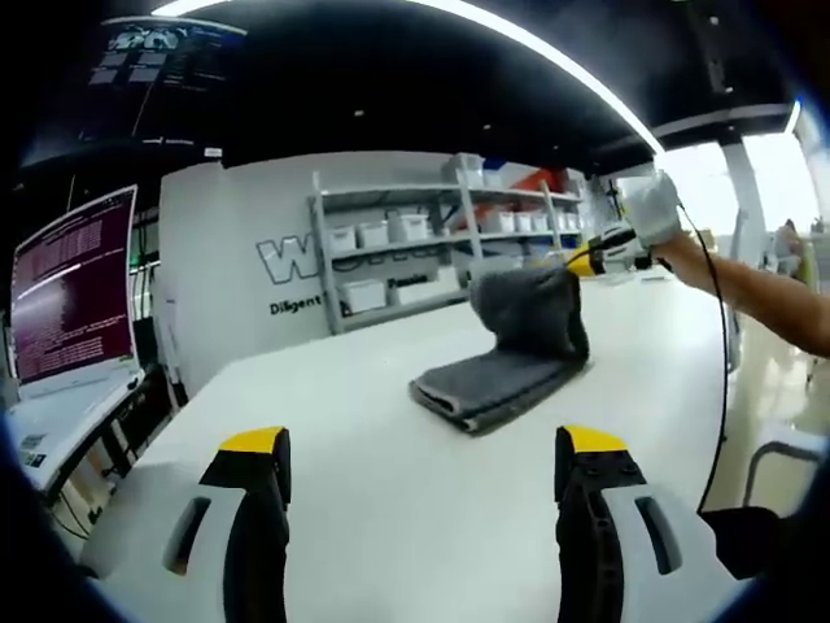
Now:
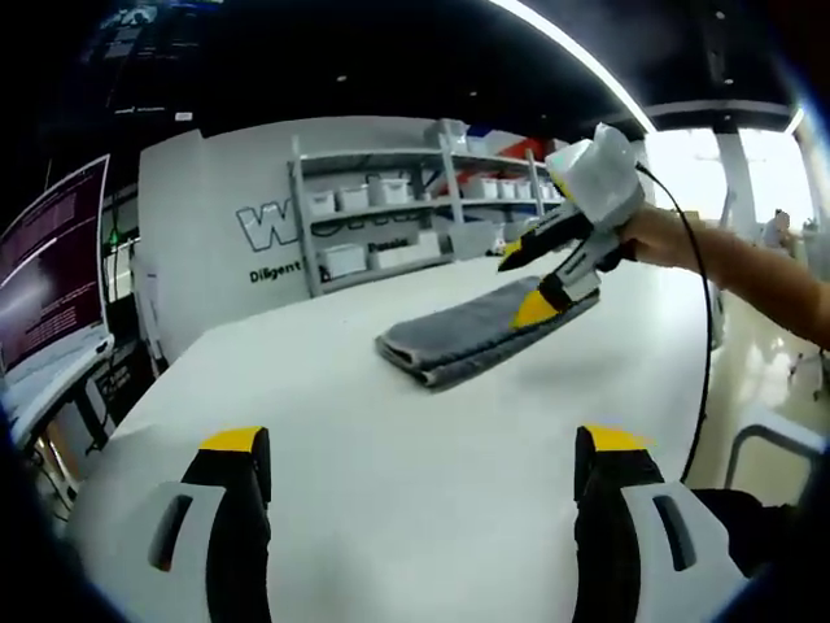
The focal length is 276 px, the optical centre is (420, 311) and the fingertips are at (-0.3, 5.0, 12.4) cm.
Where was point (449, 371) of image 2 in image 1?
[488, 418]
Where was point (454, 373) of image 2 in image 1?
[493, 419]
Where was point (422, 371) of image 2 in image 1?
[463, 419]
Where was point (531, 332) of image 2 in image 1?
[560, 375]
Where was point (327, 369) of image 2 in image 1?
[362, 413]
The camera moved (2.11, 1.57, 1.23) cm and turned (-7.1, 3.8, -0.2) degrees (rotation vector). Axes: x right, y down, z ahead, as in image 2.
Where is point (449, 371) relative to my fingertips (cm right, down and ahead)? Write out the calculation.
Same point in image 1: (488, 418)
Lens distortion: too large to triangulate
Estimated depth ≈ 26.4 cm
Right of the camera ≈ 2.8 cm
Down from the camera ≈ 5.9 cm
From the fingertips = (right, down, depth) - fingertips = (2.8, 5.9, 26.4) - (-0.3, 5.0, 12.4) = (3.1, 0.9, 14.0) cm
Would closing now pinch that exact spot? no
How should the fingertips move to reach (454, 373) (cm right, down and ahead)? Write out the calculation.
Same point in image 1: (493, 419)
Lens distortion: too large to triangulate
Estimated depth ≈ 26.5 cm
Right of the camera ≈ 3.3 cm
Down from the camera ≈ 6.1 cm
From the fingertips = (right, down, depth) - fingertips = (3.3, 6.1, 26.5) - (-0.3, 5.0, 12.4) = (3.6, 1.1, 14.1) cm
Would closing now pinch that exact spot? no
